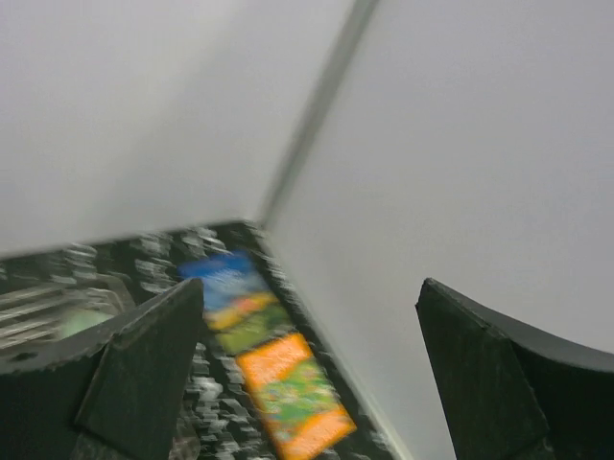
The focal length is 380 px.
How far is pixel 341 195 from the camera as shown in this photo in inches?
30.56

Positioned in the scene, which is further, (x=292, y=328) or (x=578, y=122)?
(x=292, y=328)

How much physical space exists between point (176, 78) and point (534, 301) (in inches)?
24.25

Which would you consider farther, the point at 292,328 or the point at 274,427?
the point at 292,328

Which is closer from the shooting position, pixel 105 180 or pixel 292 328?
pixel 105 180

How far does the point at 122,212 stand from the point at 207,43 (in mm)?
363

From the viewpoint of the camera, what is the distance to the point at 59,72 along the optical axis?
0.482m

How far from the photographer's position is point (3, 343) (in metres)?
0.557

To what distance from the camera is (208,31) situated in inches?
21.34

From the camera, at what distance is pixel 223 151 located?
29.21 inches

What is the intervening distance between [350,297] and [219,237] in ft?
1.059

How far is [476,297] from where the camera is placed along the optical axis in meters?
0.582

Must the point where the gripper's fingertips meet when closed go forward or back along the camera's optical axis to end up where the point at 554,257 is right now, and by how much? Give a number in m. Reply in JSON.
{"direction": "forward", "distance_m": 0.337}

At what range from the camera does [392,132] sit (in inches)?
25.59

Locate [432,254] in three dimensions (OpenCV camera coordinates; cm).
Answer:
(20.4, 3.4, 63.2)

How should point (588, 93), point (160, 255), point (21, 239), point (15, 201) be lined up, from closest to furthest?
1. point (588, 93)
2. point (15, 201)
3. point (21, 239)
4. point (160, 255)

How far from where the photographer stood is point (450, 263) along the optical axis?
608 millimetres

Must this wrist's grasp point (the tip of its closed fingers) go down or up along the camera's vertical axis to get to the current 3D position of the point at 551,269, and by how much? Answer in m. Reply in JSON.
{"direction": "down", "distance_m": 0.028}

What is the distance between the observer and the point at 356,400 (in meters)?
0.711

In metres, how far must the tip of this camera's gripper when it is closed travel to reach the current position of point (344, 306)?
0.690

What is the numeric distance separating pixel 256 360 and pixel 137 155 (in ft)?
1.374

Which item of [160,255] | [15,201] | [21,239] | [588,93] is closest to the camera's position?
[588,93]

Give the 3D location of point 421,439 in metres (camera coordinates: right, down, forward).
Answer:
(0.212, 0.393, 0.713)

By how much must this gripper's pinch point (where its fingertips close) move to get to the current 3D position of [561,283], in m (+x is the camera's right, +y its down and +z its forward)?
(0.329, 0.045, 0.336)

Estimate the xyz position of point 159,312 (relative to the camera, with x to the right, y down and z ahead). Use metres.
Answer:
(-0.043, 0.023, 0.107)

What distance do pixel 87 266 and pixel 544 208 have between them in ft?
2.456

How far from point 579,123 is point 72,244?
2.719 feet
